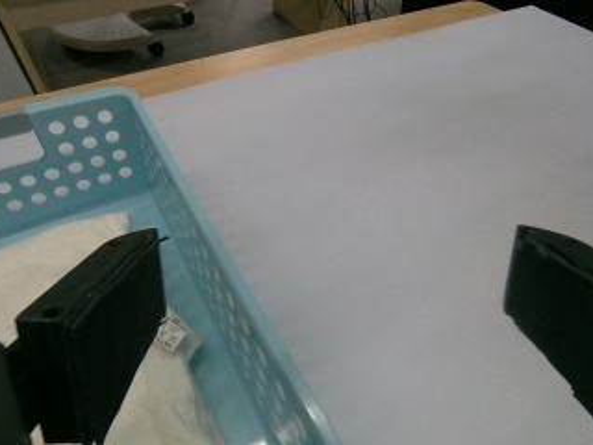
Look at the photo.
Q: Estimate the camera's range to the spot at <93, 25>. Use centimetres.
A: Close to 163.6 cm.
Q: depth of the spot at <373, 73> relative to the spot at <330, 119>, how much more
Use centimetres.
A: 6.3 cm.
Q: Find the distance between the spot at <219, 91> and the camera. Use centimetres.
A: The camera is 41.6 cm from the spot at <219, 91>.
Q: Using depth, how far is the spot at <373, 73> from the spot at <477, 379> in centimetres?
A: Around 34.3 cm, point to point.
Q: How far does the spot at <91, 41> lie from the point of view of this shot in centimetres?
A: Maybe 157.3 cm.
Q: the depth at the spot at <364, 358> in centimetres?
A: Roughly 23.2 cm.
